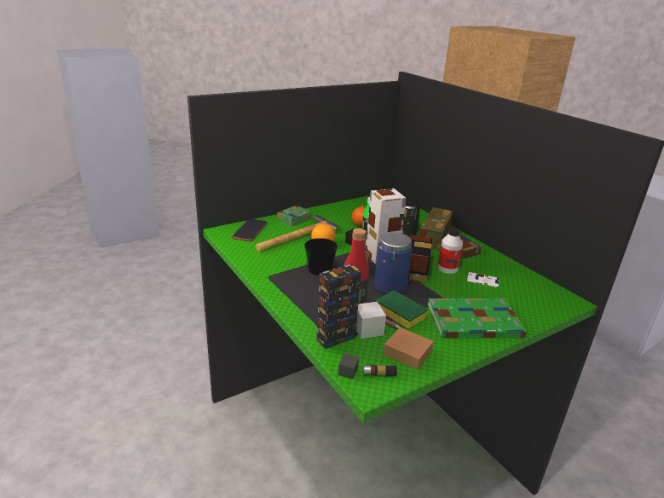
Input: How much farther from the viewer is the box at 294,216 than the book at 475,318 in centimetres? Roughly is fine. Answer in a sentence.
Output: Relative to the book at 475,318, the box at 294,216 is further back by 45 cm.
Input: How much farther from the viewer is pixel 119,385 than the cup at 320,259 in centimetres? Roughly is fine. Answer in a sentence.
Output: Relative to the cup at 320,259, pixel 119,385 is further back by 67 cm.
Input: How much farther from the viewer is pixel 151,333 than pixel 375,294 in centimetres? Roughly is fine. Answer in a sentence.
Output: Relative to pixel 375,294, pixel 151,333 is further back by 100 cm.
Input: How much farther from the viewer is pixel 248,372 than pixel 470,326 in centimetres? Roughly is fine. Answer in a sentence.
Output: Relative to pixel 470,326, pixel 248,372 is further back by 80 cm.
